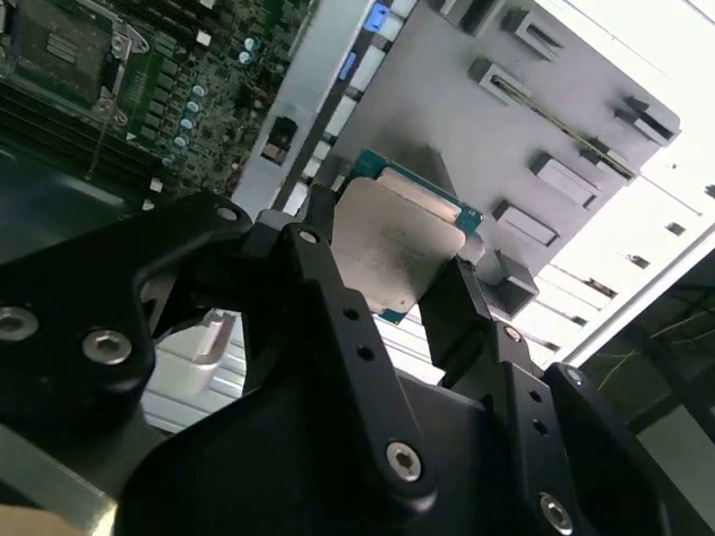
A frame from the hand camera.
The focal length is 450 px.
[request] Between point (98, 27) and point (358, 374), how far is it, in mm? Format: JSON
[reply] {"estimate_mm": 329}
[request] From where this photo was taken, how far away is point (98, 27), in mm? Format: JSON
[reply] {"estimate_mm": 291}
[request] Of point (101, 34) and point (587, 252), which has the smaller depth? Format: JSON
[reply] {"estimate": "point (101, 34)"}
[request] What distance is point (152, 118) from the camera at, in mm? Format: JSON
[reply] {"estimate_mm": 319}
